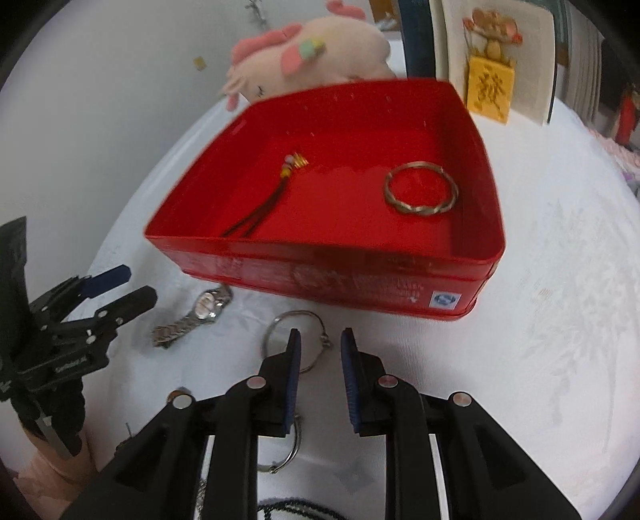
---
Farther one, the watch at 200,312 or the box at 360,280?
watch
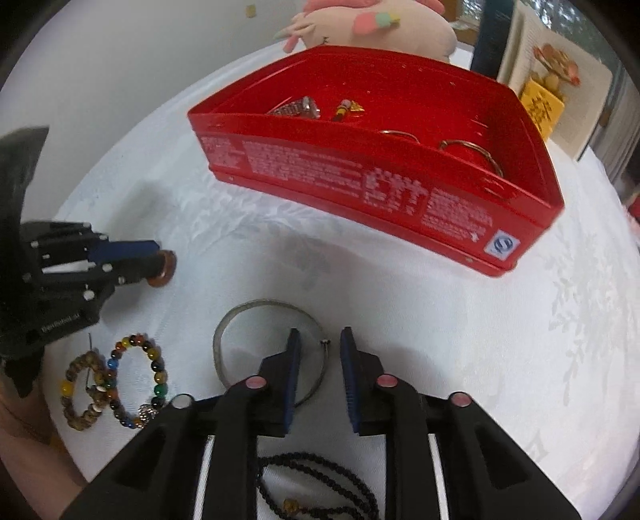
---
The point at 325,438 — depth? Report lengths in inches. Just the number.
3.9
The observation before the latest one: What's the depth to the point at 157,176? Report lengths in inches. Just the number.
16.8
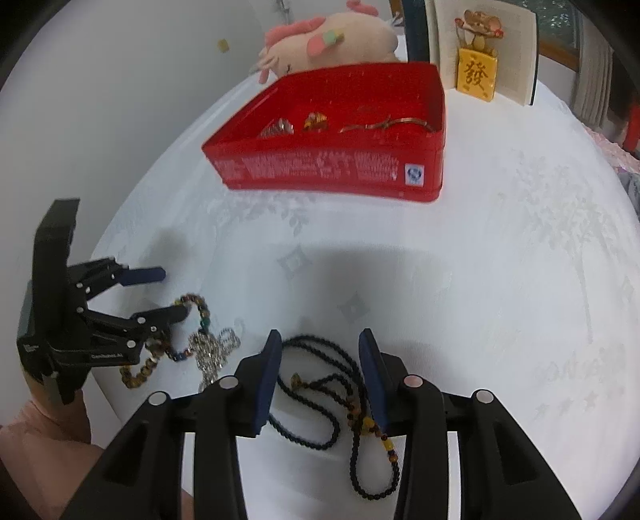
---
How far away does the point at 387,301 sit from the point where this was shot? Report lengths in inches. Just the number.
6.4
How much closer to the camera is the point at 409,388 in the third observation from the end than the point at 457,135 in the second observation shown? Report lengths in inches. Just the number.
5.1
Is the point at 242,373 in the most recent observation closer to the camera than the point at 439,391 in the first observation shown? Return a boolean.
true
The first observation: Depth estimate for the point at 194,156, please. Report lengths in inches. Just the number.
15.5
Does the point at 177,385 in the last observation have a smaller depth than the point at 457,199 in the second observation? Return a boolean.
false
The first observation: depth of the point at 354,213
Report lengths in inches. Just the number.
7.9
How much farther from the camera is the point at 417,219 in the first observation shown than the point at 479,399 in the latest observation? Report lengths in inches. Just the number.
4.6
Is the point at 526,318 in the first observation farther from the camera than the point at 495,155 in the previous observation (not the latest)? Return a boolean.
false
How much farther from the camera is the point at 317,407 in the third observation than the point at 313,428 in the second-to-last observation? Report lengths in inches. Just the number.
1.4
